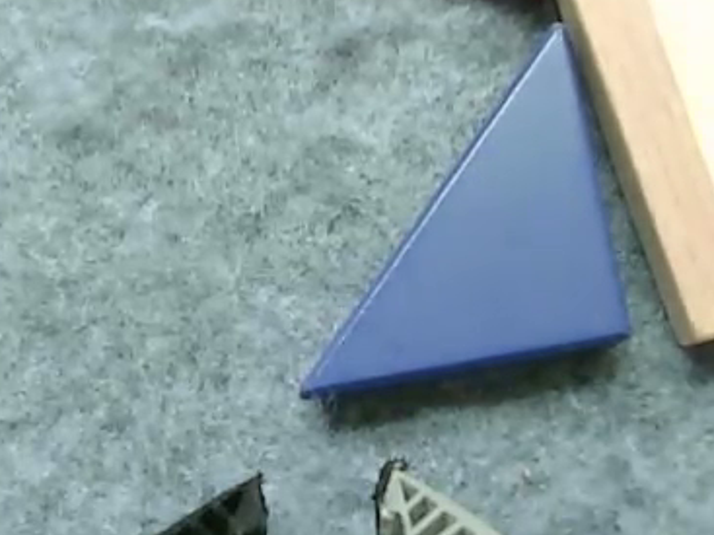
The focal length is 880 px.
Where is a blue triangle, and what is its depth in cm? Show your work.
Location: (489, 251)
Edges: (428, 208), (615, 341)
Size in the image = sqrt((615 - 428)**2 + (341 - 208)**2) = 229 px
True size ~ 3.2 cm
Distance = focal length * true size / size in the image = 880 * 3.2 / 229 = 12.3 cm
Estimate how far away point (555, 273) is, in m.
0.124
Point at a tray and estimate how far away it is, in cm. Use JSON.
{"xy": [658, 142], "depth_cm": 12.4}
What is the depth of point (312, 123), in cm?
14.1
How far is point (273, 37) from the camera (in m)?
0.142
